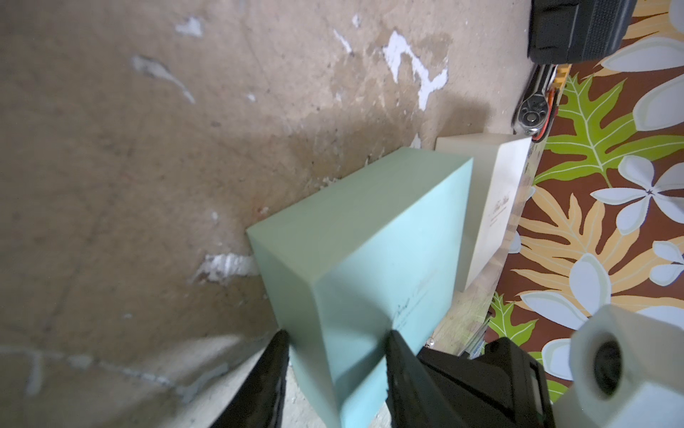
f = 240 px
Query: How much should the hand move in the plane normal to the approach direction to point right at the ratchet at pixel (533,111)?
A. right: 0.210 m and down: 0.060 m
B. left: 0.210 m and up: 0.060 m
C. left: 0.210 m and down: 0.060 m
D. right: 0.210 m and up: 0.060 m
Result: D
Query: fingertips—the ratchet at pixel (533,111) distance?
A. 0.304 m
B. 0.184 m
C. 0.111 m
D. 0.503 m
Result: A
